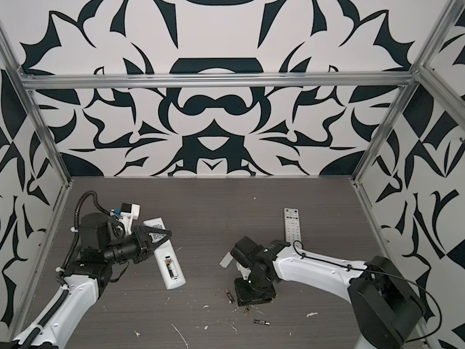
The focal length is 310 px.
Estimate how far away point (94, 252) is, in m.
0.655
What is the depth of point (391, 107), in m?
1.032
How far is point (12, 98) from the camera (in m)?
0.966
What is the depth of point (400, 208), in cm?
100.6
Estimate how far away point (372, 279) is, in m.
0.521
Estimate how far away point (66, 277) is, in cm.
58.9
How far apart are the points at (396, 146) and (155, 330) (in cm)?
98.1
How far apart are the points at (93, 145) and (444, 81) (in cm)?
112.3
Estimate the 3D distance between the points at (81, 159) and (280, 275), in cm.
91.3
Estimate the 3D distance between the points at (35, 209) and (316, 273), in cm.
90.0
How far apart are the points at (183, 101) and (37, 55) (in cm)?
44.8
